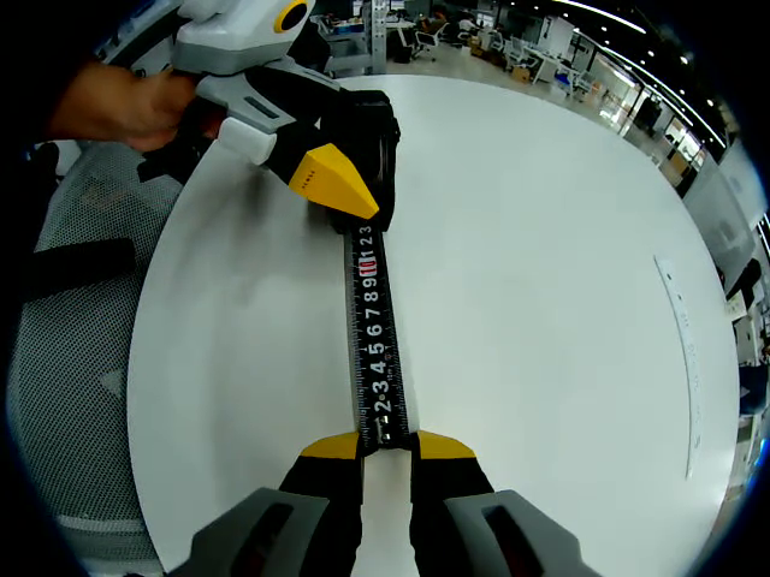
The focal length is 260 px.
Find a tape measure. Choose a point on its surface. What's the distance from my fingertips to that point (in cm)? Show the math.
Where the fingertips would meet: pixel (395, 422), depth ≈ 12.5 cm
Tape measure: pixel (375, 361), depth ≈ 12.1 cm
Forward = object depth − fingertip depth = 12.1 − 12.5 = -0.4 cm
Right of the fingertips ≈ -1.0 cm
Down from the fingertips ≈ -3.5 cm
Total distance = √(forward² + right² + down²) = √((-0.4)² + (-1.0)² + (-3.5)²) = 3.7 cm
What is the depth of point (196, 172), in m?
0.22
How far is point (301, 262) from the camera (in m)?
0.17
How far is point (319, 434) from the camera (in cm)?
12.6
